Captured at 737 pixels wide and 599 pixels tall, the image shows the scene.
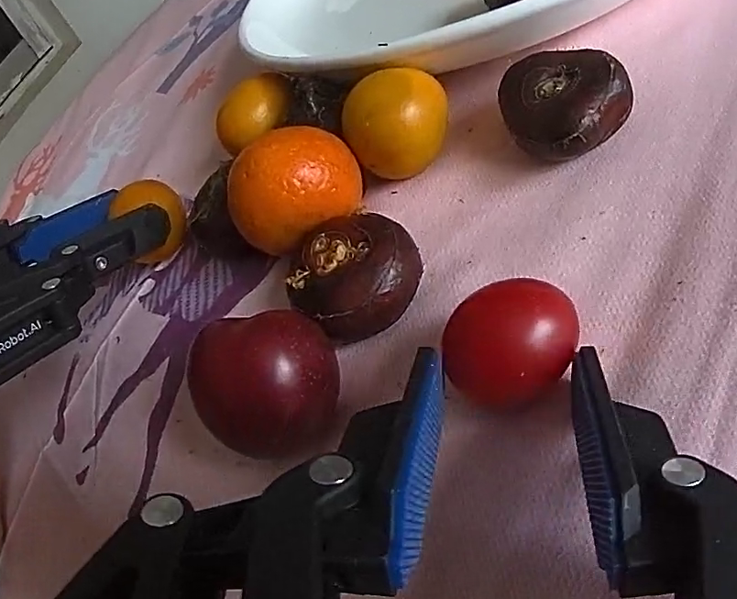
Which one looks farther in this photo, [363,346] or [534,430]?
[363,346]

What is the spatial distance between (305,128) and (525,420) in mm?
112

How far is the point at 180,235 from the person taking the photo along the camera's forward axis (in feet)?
0.795

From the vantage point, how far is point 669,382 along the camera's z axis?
11.0 centimetres

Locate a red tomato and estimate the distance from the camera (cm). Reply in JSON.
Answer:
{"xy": [510, 343], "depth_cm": 11.5}

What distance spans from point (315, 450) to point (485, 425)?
0.161 feet

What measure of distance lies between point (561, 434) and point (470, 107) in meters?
0.129

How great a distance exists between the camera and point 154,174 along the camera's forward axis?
0.308 metres

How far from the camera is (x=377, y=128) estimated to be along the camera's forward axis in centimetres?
17.4

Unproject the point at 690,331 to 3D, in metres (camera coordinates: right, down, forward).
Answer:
(0.071, 0.009, 0.113)

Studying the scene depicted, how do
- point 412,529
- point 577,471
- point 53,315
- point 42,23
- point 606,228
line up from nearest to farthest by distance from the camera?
point 412,529
point 577,471
point 606,228
point 53,315
point 42,23

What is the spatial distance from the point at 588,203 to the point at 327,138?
8.3cm

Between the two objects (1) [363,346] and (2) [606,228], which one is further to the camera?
(1) [363,346]

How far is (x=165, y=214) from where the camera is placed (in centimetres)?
22.6

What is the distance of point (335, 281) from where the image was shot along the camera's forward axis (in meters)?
0.156

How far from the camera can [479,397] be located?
0.121 m

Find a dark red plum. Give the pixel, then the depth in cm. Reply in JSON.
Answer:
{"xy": [264, 381], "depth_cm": 13.6}

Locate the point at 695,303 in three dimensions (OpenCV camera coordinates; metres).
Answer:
(0.075, 0.002, 0.116)

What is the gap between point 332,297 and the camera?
155mm
